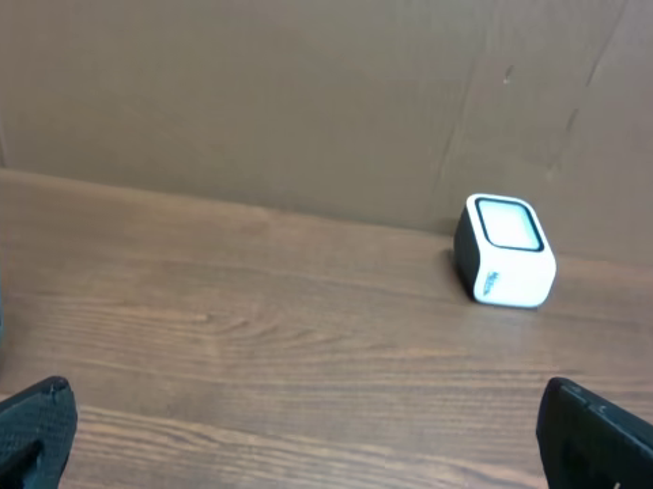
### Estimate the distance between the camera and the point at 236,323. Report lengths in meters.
0.423 meters.

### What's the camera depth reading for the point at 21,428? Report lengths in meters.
About 0.075 meters from the camera.

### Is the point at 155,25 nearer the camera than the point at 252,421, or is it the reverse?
Going with the point at 252,421.

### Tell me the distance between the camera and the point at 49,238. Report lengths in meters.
Around 0.492 meters.

